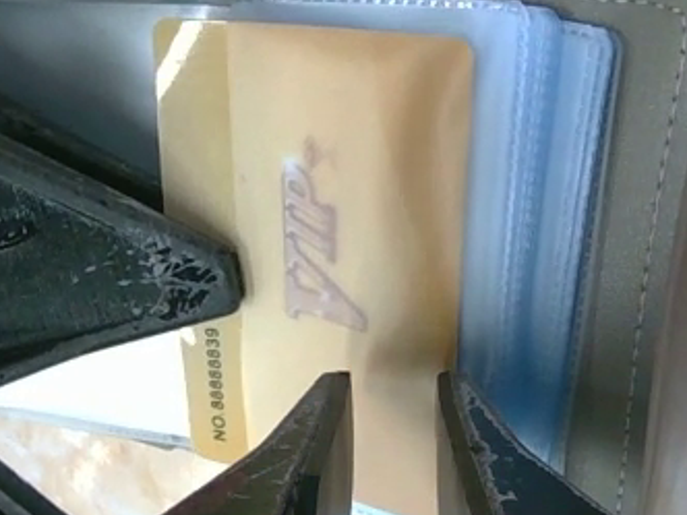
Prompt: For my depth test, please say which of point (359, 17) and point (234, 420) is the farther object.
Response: point (234, 420)

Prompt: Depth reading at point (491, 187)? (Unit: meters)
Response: 0.134

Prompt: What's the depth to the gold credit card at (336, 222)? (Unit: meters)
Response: 0.150

